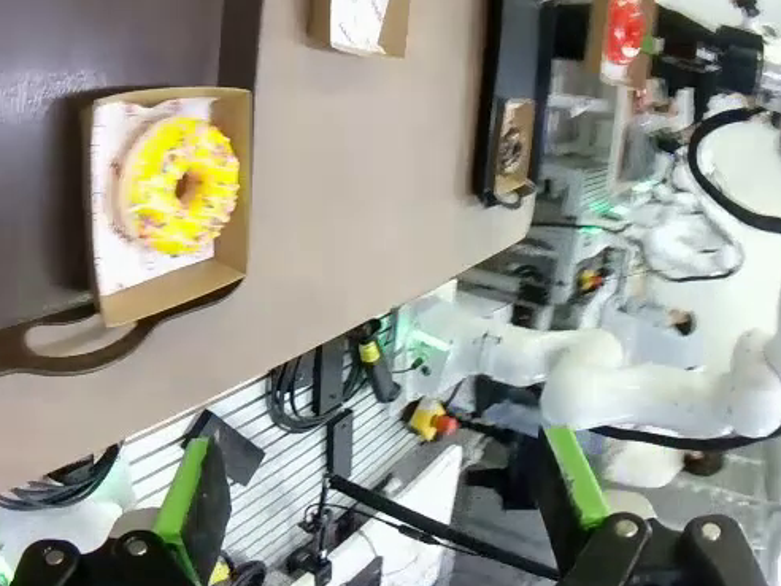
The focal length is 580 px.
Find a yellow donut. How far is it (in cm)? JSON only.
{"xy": [180, 167], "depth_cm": 35.6}
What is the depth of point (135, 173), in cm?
33.1
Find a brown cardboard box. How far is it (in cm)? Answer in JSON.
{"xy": [396, 16], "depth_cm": 56.1}
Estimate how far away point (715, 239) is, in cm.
218.8
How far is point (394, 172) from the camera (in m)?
0.66
